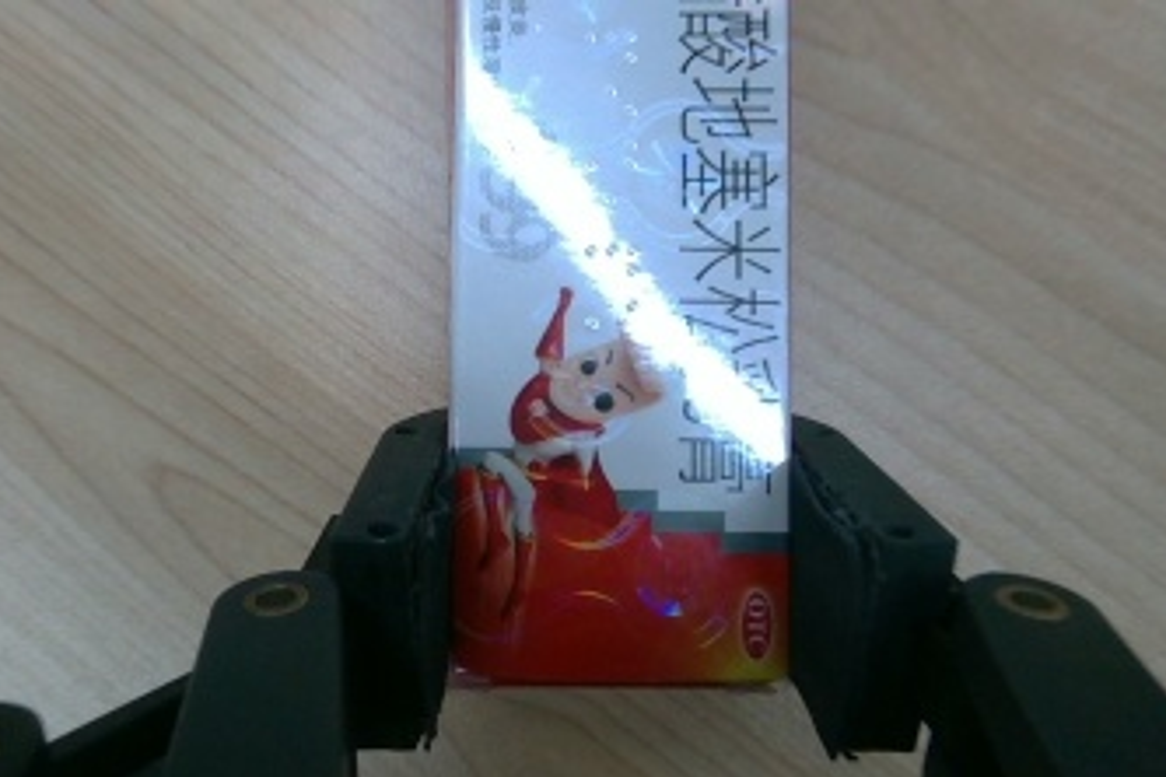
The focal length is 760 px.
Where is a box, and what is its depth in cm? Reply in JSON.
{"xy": [618, 176], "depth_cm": 9.2}
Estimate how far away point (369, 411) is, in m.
0.129
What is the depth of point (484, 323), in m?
0.092
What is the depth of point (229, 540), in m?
0.128
